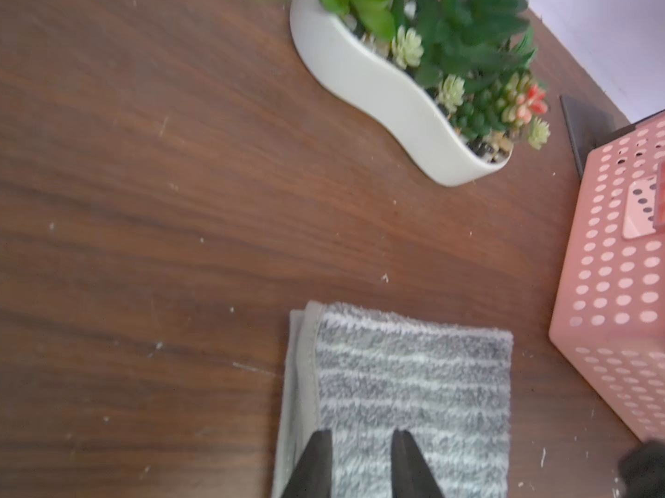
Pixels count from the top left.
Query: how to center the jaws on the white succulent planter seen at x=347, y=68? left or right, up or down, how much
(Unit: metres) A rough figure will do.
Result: 0.01 m left; 0.10 m up
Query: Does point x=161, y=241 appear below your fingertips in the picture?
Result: No
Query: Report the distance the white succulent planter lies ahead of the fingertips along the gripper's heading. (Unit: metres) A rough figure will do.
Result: 0.13 m
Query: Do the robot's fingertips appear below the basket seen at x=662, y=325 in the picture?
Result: Yes
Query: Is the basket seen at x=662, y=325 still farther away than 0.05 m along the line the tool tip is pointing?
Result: Yes
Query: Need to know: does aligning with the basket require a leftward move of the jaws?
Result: No
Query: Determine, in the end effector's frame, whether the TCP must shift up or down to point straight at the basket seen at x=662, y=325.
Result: Down
